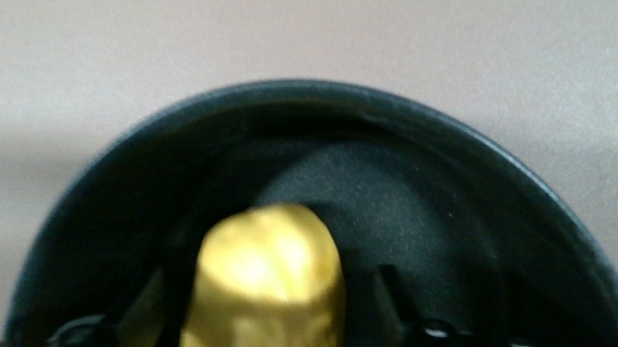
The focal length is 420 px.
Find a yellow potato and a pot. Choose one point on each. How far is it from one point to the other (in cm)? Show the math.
Yellow potato: pixel (265, 299), depth ≈ 14.7 cm
Pot: pixel (448, 222), depth ≈ 17.5 cm
Offset across the image ≈ 7.7 cm
Depth offset = 17.5 - 14.7 = 2.8 cm
Total distance = sqrt(offset across the image^2 + depth offset^2) = sqrt(7.7^2 + 2.8^2) = 8.2 cm
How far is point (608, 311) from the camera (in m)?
0.096
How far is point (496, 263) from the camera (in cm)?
17.0
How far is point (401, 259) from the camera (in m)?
0.179
